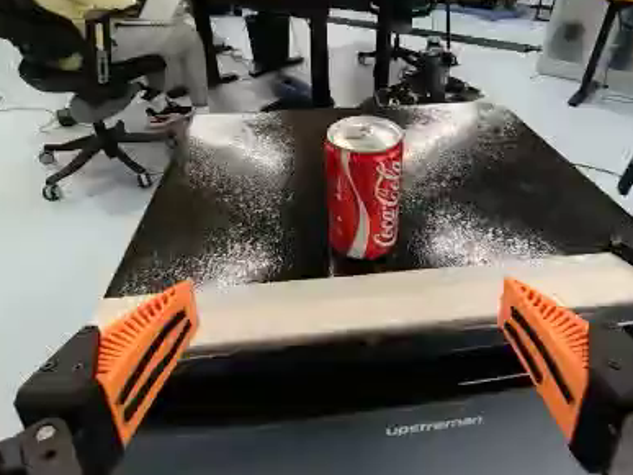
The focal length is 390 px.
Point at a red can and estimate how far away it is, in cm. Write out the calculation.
Location: (363, 190)
Endpoints: (363, 115), (363, 259)
Span in the image = 259 - 115 = 144 px
True span ≈ 11.1 cm
Distance = focal length × true span / span in the image = 390 × 11.1 / 144 = 30.1 cm
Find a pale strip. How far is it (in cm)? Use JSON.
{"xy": [383, 303], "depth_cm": 27.5}
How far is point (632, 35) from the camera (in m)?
2.807
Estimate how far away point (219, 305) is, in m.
0.267
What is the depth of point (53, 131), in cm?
234.3
